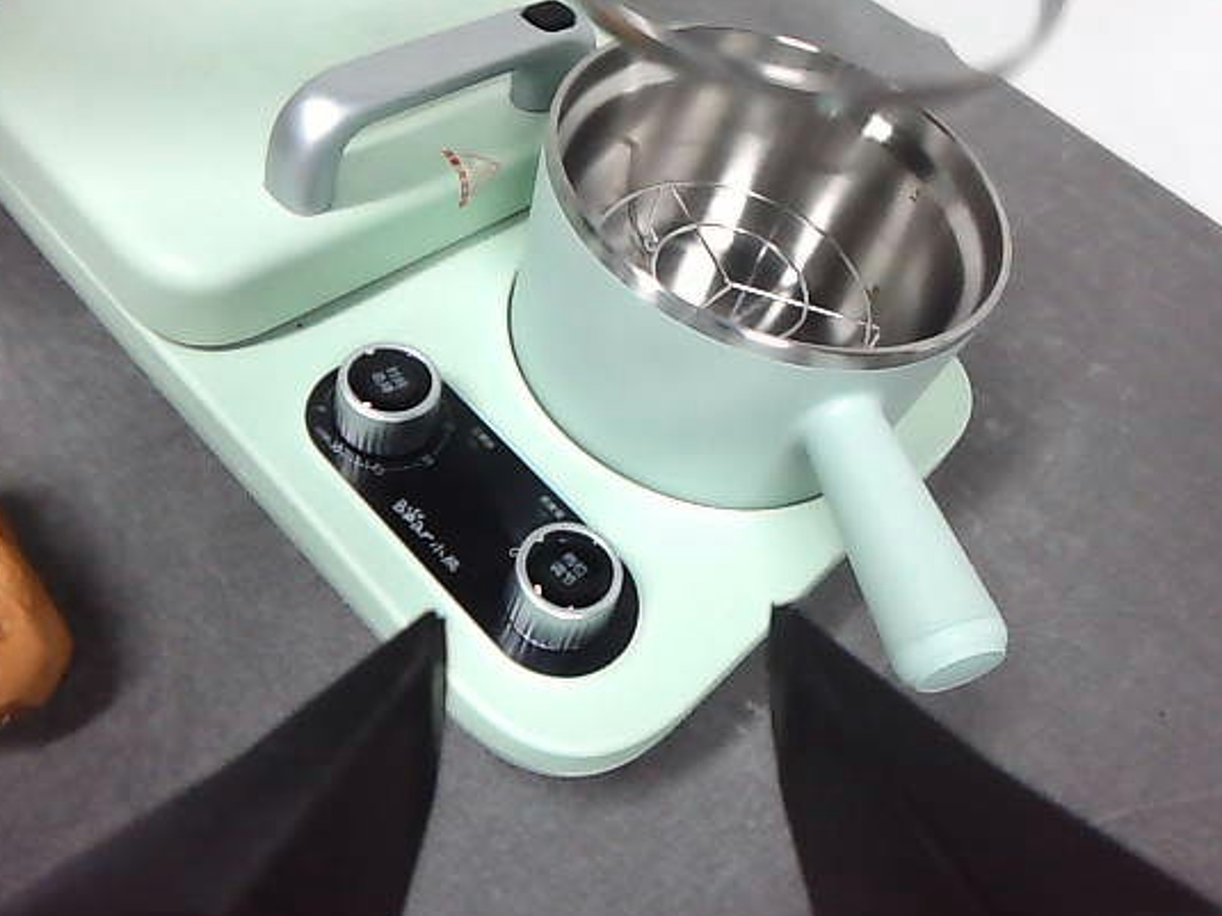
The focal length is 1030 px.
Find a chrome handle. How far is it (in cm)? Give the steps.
Location: (533, 44)
Opposite edges: (265, 169), (580, 23)
Size in pixels = √((580 − 265)² + (169 − 23)²) = 347 px
True size ≈ 12.7 cm
Depth = focal length × true size / size in pixels = 1030 × 12.7 / 347 = 37.7 cm
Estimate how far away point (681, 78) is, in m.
0.364
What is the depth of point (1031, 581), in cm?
44.6
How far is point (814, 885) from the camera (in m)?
0.104
